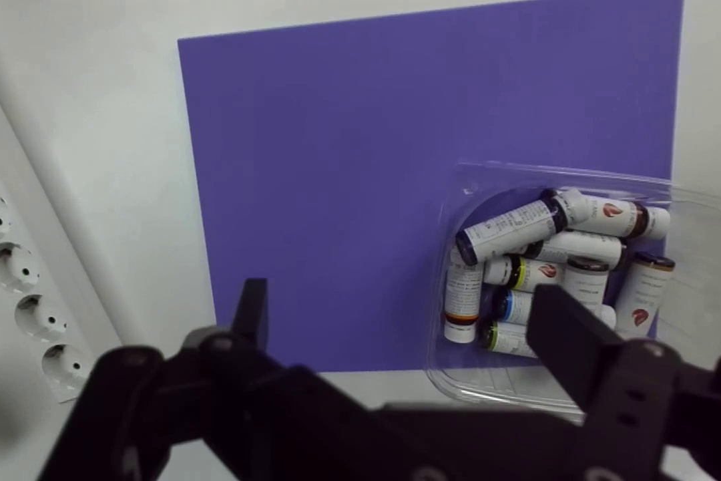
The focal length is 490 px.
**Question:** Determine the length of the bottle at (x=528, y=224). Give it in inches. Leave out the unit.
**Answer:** 3.2

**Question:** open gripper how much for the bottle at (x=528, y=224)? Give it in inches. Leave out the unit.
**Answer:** 0.9

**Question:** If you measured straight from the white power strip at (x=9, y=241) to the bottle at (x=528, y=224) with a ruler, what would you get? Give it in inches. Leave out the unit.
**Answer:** 13.7

